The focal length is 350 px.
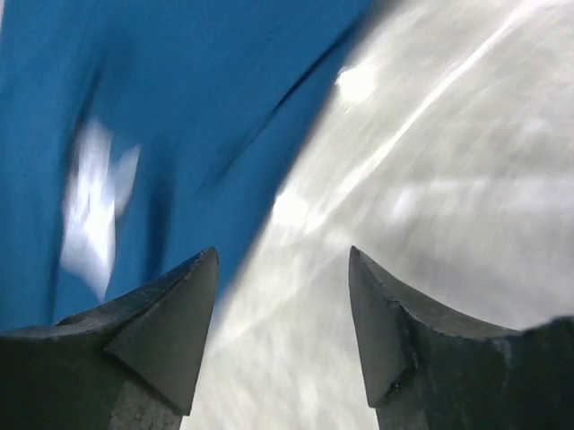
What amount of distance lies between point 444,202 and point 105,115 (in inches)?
8.70

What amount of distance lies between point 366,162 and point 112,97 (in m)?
0.169

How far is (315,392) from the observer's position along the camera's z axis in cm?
23.4

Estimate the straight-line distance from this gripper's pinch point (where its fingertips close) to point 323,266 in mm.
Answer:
70

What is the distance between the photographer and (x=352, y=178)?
19.8 cm

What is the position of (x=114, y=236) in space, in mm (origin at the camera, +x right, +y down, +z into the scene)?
(-134, 17, 261)

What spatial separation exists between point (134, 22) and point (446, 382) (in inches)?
9.47

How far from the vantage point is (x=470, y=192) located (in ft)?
0.589

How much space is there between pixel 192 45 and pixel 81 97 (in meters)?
0.094

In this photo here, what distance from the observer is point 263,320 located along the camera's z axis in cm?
23.5

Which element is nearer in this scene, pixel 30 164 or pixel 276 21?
pixel 276 21

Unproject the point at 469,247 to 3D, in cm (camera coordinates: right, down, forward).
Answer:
(9.2, 1.8, 18.5)

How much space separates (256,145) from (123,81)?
0.326 feet

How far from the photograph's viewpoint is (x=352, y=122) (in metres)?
0.191

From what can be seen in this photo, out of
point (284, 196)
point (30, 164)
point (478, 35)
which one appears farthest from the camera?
point (30, 164)

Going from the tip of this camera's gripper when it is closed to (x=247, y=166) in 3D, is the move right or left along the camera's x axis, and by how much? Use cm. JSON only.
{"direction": "left", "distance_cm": 2.2}

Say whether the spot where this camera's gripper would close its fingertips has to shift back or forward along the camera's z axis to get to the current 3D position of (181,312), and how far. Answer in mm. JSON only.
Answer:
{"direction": "back", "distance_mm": 47}

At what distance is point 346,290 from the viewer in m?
0.212

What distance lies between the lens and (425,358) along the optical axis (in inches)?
2.39

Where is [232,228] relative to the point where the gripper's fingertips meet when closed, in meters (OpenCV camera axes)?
(-0.034, -0.008, 0.077)

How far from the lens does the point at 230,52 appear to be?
0.640 feet

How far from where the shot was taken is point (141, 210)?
0.244 metres

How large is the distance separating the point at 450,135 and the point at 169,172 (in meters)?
0.168

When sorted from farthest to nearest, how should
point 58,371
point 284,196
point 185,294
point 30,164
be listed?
point 30,164
point 284,196
point 185,294
point 58,371

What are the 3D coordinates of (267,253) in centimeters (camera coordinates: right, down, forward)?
(-1.7, 2.5, 22.4)

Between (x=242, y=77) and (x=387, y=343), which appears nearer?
(x=387, y=343)

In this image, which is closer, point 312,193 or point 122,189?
point 312,193
